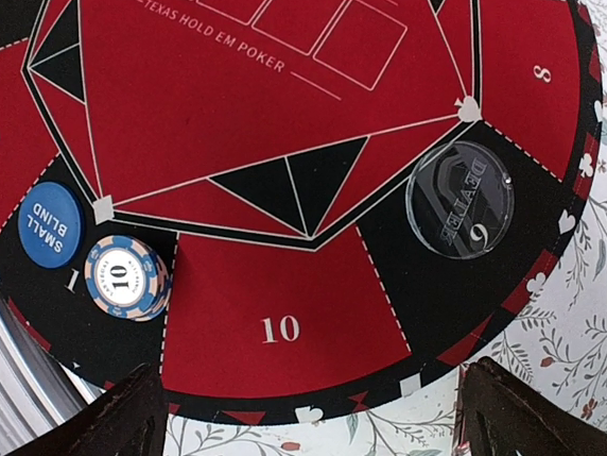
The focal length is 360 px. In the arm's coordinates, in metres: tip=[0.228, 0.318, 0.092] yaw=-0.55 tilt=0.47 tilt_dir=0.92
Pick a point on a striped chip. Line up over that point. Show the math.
Striped chip: pixel (128, 276)
Going straight down, the gripper lands at: (305, 311)
Offset right in the picture ≈ -0.082 m
Offset up in the picture ≈ 0.020 m
Picture right, in the arm's axes = (cos(yaw), sin(yaw)) = (cos(-0.55), sin(-0.55)) = (0.853, -0.523)
Picture up, in the arm's axes = (-sin(yaw), cos(yaw)) = (0.523, 0.853)
Move = offset right × picture right + offset up × picture up = -0.082 × (0.853, -0.523) + 0.020 × (0.523, 0.853) = (-0.059, 0.060) m
New position = tip + move = (0.228, 0.318) + (-0.059, 0.060) = (0.169, 0.378) m
Distance to move = √((-0.059)² + 0.060²) = 0.084 m
Lined up before moving (within 0.02 m)? 0.084 ≥ 0.02, so no
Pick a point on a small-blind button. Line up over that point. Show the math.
Small-blind button: pixel (50, 223)
Going straight down, the gripper lands at: (305, 311)
Offset right in the picture ≈ -0.140 m
Offset up in the picture ≈ 0.044 m
Picture right, in the arm's axes = (cos(yaw), sin(yaw)) = (cos(-0.55), sin(-0.55)) = (0.853, -0.523)
Picture up, in the arm's axes = (-sin(yaw), cos(yaw)) = (0.523, 0.853)
Move = offset right × picture right + offset up × picture up = -0.140 × (0.853, -0.523) + 0.044 × (0.523, 0.853) = (-0.096, 0.111) m
New position = tip + move = (0.228, 0.318) + (-0.096, 0.111) = (0.132, 0.429) m
Distance to move = √((-0.096)² + 0.111²) = 0.147 m
Lined up before moving (within 0.02 m)? 0.147 ≥ 0.02, so no
